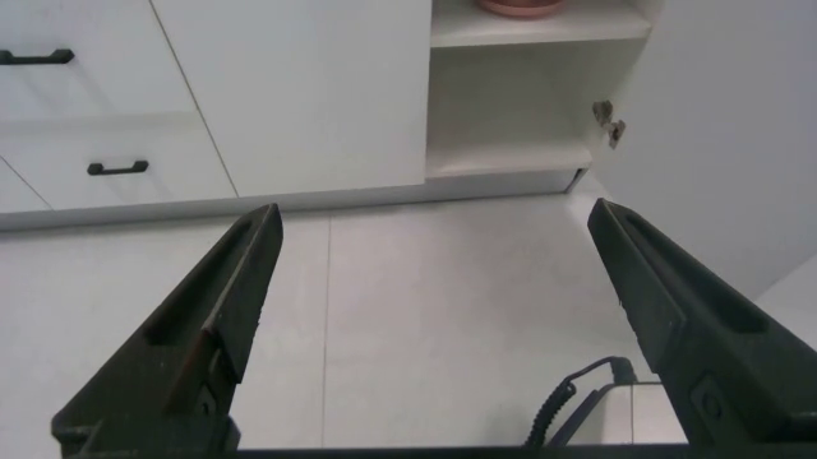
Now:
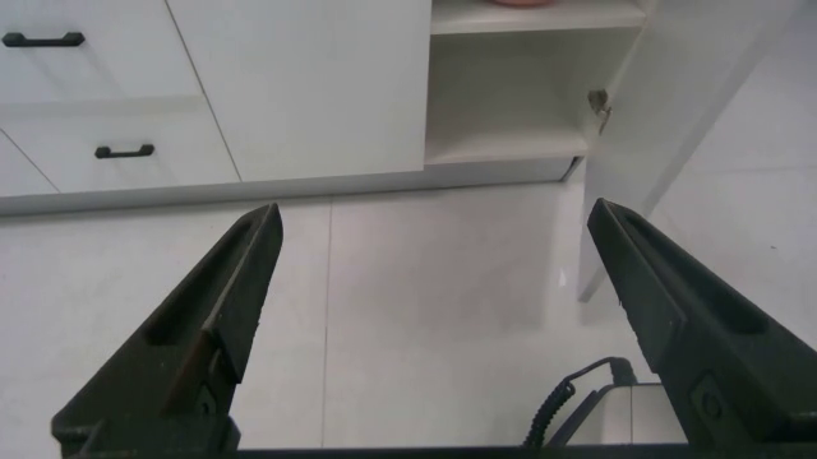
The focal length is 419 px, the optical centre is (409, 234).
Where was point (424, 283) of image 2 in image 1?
[425, 300]
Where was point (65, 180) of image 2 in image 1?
[58, 197]
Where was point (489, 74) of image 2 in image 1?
[491, 83]
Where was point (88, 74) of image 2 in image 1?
[79, 91]
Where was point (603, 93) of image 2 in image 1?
[607, 105]
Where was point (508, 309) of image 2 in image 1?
[512, 327]
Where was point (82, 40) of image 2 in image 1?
[71, 57]
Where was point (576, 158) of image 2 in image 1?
[580, 170]
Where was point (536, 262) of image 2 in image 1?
[541, 277]
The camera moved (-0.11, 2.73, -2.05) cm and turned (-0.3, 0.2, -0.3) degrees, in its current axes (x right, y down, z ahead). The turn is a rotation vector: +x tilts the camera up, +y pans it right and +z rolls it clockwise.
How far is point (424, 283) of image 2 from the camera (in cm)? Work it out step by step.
Match in image 1: (425, 300)
Lens distortion: small
Without the rotation = (425, 300) rotated by (0.3, -0.2, 0.3) degrees = (423, 298)
Shift in y = 298 - 283 = 15 px
Pixels from centre = 298 - 234 = 64 px
Depth = (focal length · move down - pixels from centre · move ahead) / shift = (419 · 2.73 - 64 · (-2.05)) / 15 = (1143.87 - (-131.2)) / 15 = 1275.07 / 15 = 85.0 cm
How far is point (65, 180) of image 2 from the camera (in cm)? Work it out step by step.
Match in image 1: (58, 197)
Lens distortion: small
Without the rotation = (58, 197) rotated by (0.3, -0.2, 0.3) degrees = (56, 193)
Shift in y = 193 - 180 = 13 px
Pixels from centre = 193 - 234 = -41 px
Depth = (focal length · move down - pixels from centre · move ahead) / shift = (419 · 2.73 - (-41) · (-2.05)) / 13 = (1143.87 - 84.05) / 13 = 1059.82 / 13 = 81.5 cm
